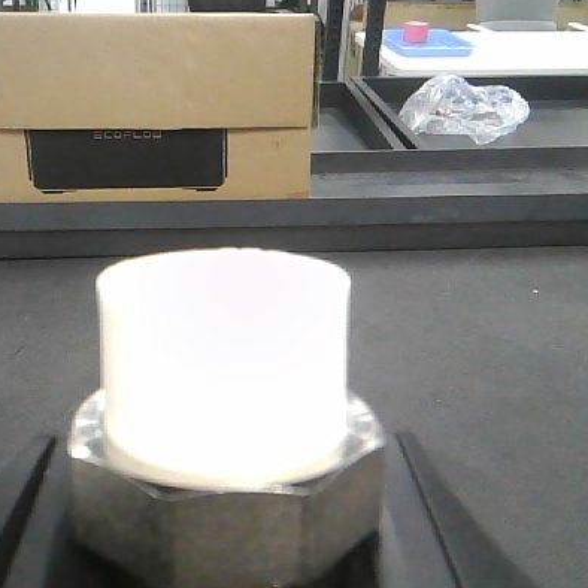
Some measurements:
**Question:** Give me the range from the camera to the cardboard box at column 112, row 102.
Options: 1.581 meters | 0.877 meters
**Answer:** 0.877 meters

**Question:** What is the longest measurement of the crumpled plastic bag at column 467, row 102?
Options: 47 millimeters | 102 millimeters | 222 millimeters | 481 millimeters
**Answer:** 222 millimeters

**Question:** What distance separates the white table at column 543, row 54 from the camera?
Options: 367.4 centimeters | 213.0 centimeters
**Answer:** 213.0 centimeters

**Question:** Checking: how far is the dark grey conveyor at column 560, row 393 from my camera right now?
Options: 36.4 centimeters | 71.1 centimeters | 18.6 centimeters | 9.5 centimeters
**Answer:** 71.1 centimeters

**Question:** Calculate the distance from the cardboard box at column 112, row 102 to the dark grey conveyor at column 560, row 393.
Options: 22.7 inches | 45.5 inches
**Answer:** 22.7 inches

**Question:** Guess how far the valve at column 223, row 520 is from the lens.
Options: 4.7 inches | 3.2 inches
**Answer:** 3.2 inches

